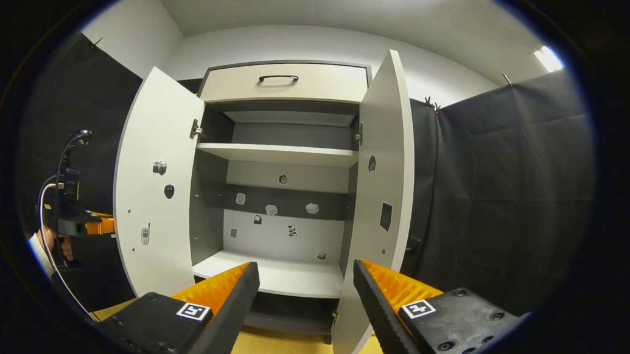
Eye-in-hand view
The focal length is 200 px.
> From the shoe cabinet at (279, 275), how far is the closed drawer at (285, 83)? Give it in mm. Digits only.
680
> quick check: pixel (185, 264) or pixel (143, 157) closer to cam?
pixel (143, 157)
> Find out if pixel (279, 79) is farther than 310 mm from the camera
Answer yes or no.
Yes
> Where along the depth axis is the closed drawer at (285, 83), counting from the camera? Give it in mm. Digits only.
497
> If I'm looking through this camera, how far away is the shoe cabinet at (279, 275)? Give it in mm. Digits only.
565
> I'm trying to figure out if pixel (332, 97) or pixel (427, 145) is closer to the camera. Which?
pixel (332, 97)
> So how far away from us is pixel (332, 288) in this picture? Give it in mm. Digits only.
495
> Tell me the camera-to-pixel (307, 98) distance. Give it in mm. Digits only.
495
